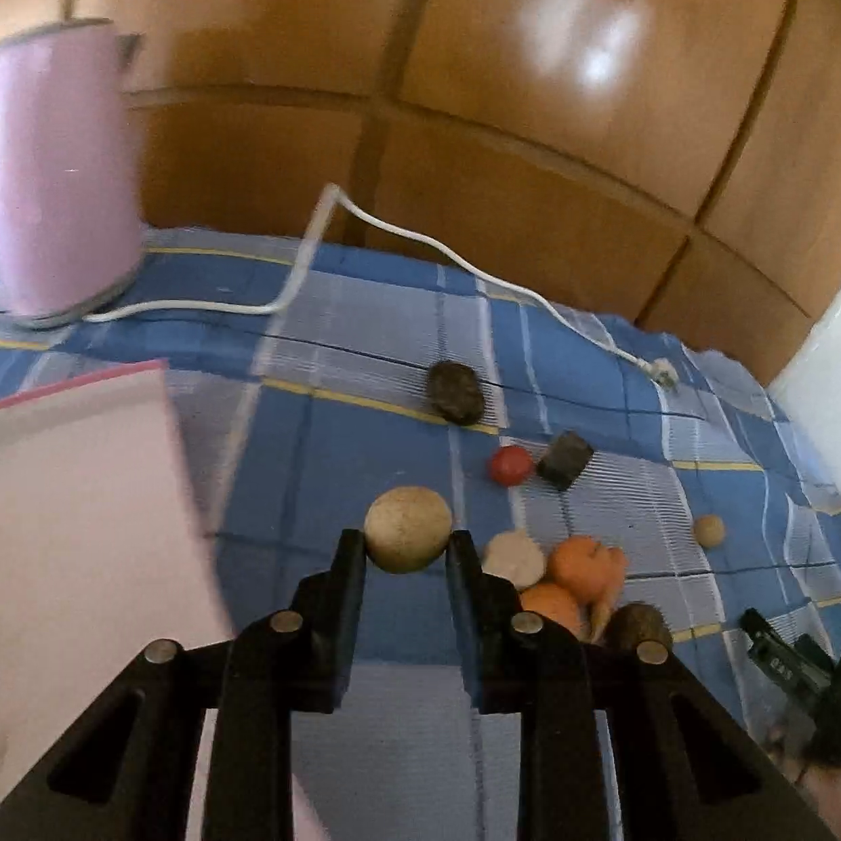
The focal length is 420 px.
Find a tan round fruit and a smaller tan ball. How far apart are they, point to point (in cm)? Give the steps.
Tan round fruit: pixel (408, 521), depth ~ 11.6 cm
Smaller tan ball: pixel (709, 530), depth ~ 26.2 cm
Difference in the image plane ~ 25.1 cm
Depth difference = 26.2 - 11.6 = 14.6 cm
Total distance = sqrt(difference in the image plane**2 + depth difference**2) = sqrt(25.1**2 + 14.6**2) = 29.0 cm
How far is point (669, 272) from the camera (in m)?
0.43
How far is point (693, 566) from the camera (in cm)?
25.3
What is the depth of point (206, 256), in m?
0.33
